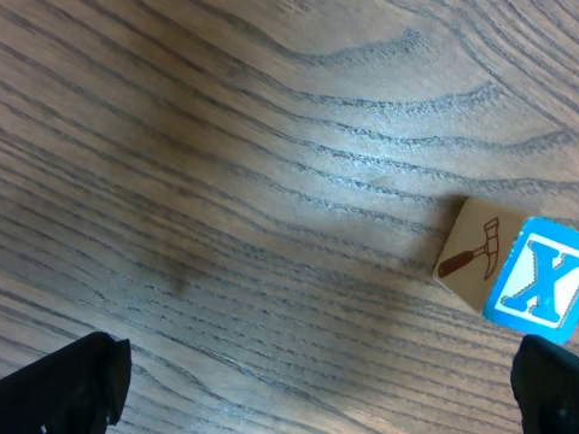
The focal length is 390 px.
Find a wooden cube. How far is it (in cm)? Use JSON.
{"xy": [524, 267], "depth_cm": 10.5}
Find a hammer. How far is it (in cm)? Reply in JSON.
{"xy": [456, 263], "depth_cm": 12.4}
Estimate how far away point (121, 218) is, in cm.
11.9
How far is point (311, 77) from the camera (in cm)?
11.8
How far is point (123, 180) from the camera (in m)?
0.117
